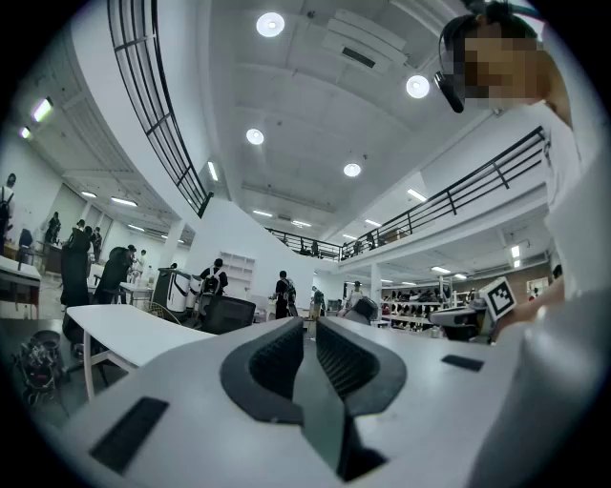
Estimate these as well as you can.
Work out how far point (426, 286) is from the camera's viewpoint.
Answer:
Roughly 303.3 cm.
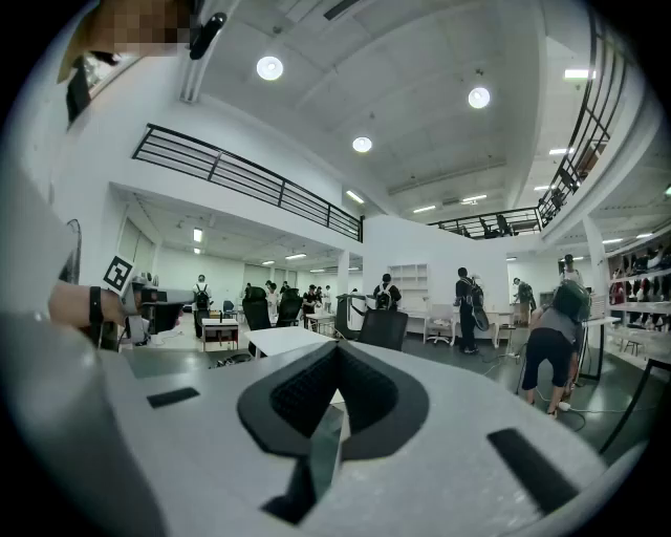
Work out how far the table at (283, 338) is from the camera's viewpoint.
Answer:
Roughly 123.4 cm.
